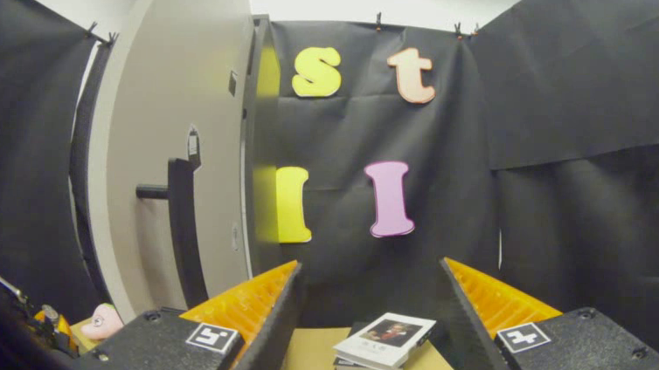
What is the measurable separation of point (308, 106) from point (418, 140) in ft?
0.630

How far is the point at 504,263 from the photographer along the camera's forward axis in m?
0.413

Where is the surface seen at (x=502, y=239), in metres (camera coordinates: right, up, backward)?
(0.302, -0.120, -0.418)

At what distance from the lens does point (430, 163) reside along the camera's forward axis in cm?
43.1

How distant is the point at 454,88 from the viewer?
43.1 centimetres

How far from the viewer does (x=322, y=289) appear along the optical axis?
0.437 m

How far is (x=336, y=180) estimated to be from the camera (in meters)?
0.439

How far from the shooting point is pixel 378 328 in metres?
0.304

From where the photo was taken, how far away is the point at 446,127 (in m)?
0.430

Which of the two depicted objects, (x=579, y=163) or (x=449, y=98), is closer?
(x=579, y=163)

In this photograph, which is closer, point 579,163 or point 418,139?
point 579,163

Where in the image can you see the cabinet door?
(169, 175)

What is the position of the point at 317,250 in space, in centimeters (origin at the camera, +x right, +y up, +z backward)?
(-2.1, -12.0, -43.7)

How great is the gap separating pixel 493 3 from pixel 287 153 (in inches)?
35.92

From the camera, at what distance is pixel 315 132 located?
44.4 cm

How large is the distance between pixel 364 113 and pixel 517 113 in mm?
263

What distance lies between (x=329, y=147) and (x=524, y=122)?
326 millimetres
